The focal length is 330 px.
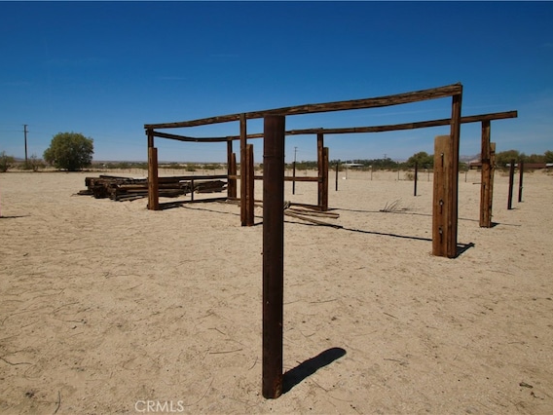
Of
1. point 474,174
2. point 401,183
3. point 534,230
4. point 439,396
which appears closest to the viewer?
point 439,396

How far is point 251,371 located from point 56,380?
4.70 ft

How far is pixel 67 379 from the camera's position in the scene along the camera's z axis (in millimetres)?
2499

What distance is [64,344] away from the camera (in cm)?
295

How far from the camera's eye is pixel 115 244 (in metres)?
6.46

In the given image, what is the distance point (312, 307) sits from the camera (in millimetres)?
3713

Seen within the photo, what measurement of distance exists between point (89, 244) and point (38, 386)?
14.6ft

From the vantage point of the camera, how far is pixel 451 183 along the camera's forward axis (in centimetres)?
551

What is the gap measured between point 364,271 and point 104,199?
12899 mm

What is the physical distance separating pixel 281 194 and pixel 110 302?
274 cm

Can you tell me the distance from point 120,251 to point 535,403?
5881 millimetres

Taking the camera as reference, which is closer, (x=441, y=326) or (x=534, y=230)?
(x=441, y=326)

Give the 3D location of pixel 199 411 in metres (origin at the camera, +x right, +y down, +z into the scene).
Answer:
(-0.50, 1.33, 2.16)

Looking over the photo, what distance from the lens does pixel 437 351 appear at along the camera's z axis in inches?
111

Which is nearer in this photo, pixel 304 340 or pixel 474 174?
pixel 304 340

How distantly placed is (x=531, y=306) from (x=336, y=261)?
104 inches

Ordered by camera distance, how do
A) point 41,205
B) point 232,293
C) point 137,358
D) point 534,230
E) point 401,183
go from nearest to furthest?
point 137,358, point 232,293, point 534,230, point 41,205, point 401,183

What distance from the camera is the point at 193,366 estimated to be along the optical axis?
263 centimetres

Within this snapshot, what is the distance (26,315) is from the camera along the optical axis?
3485 millimetres

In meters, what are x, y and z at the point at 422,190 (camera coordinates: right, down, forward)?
(9.14, -1.06, 20.33)

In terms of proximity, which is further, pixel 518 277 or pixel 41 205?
pixel 41 205

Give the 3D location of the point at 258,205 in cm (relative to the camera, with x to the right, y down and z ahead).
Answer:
(-62, -8, 1164)

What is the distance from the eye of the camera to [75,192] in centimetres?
1774
